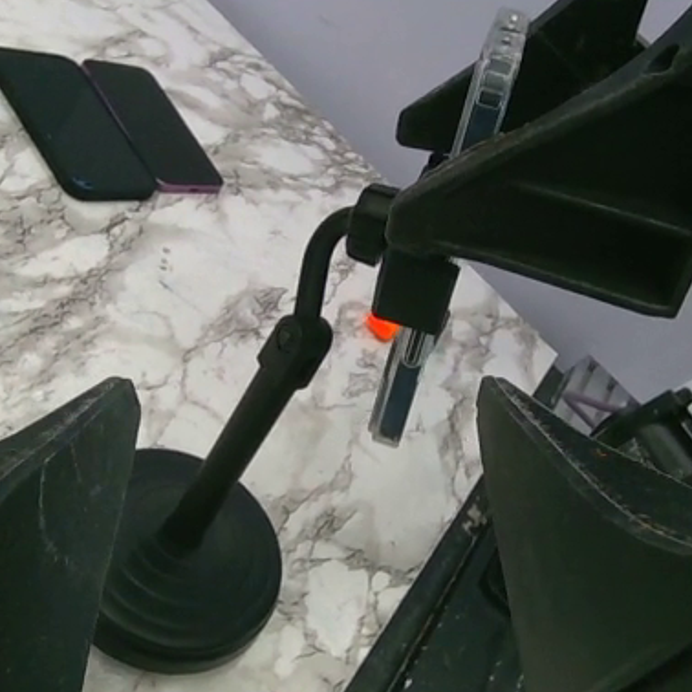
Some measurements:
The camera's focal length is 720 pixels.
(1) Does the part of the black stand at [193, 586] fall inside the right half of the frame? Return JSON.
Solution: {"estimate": "no"}
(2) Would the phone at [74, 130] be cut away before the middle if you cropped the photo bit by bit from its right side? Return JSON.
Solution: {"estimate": "no"}
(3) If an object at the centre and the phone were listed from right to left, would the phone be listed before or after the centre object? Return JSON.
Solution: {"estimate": "after"}
